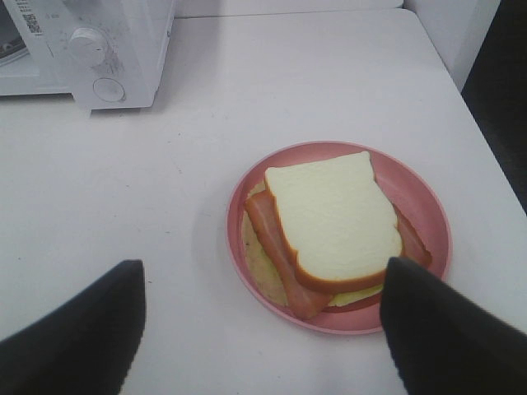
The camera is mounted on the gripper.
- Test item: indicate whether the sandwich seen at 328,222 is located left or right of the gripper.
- right
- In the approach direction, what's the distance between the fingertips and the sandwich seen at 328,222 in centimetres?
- 22.1 cm
